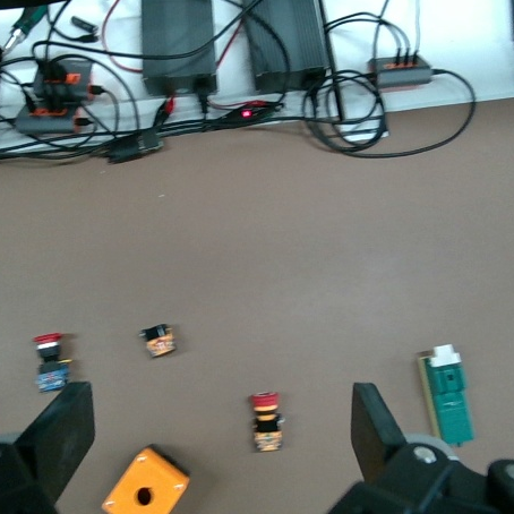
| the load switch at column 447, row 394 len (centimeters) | 13.6 |
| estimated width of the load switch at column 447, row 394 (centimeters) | 5.4 |
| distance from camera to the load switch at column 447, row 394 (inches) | 23.9 |
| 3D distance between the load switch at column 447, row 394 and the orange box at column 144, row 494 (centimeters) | 42.6 |
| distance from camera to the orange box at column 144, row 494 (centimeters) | 55.2 |
